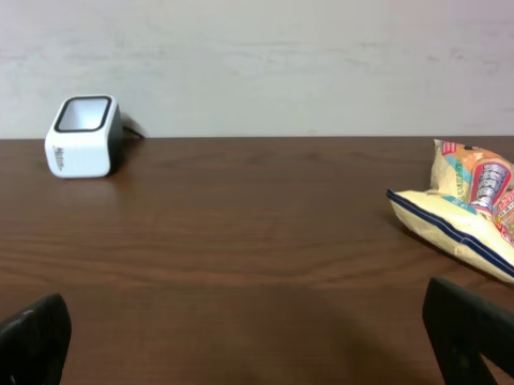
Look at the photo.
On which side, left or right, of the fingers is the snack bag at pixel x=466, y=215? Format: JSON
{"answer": "right"}
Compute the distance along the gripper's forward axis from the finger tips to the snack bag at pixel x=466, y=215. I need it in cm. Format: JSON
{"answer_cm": 21.3}
